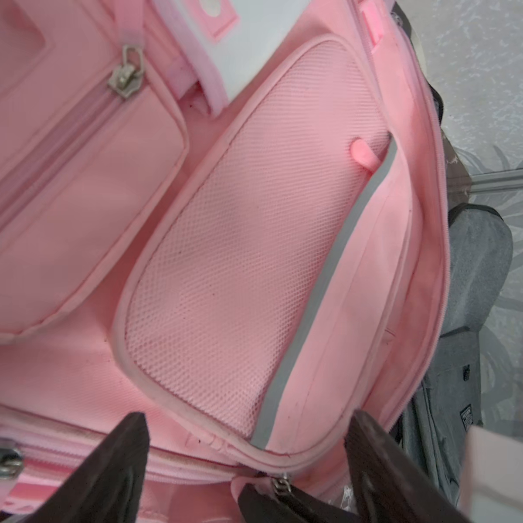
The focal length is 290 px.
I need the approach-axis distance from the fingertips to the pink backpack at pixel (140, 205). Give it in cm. about 5.0 centimetres
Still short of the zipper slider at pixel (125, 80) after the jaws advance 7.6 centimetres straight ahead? no
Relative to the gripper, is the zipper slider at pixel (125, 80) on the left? yes
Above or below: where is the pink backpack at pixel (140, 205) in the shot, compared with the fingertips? above
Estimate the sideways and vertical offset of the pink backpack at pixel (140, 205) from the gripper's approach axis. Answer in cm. 4.2 centimetres left, 5.4 centimetres up
